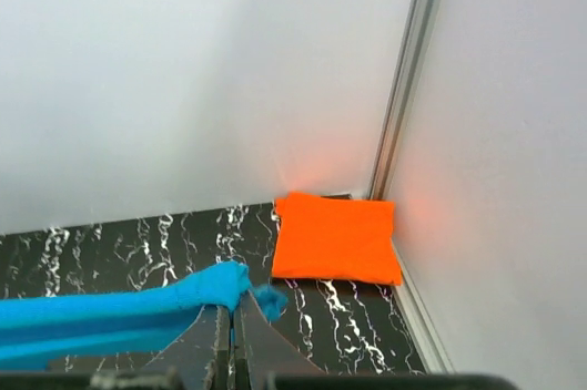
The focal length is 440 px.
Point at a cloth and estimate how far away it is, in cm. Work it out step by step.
Position in the image: (332, 239)
Opposite edges: (279, 235), (391, 241)
Size in the image = √((391 - 279)² + (241 - 235)²) = 112 px
True size ≈ 19.8 cm
Distance = focal length × true size / size in the image = 440 × 19.8 / 112 = 77.8 cm
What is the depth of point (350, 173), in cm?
84.9
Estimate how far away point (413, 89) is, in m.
0.683
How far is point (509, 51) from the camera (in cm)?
46.6
